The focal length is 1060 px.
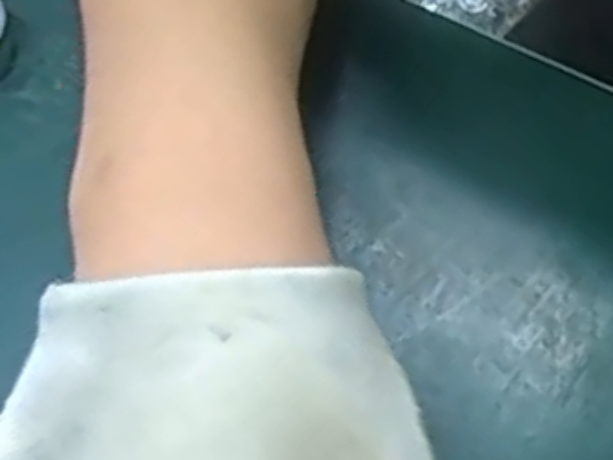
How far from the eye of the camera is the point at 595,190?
0.294 meters

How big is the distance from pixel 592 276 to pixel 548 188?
0.030 metres

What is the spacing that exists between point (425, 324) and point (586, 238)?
0.050 meters

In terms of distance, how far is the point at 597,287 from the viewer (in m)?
0.278

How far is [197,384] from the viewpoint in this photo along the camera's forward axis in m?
0.192

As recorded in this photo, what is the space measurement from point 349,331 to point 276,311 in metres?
0.017

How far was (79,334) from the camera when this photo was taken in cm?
21.0

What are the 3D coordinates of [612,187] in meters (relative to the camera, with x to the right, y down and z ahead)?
(0.086, -0.012, 0.293)

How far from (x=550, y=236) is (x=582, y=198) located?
0.016 meters

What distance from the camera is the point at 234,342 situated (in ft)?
0.646

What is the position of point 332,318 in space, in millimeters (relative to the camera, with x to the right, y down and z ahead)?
(5, 17, 206)

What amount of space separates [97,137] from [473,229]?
0.352 ft

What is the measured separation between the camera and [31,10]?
362 millimetres

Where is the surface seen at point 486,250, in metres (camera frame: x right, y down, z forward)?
(0.049, 0.006, 0.288)

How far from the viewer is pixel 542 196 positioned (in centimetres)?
29.4

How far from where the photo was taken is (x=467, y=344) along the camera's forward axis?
276 millimetres

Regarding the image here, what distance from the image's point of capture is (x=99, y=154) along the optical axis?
9.34 inches
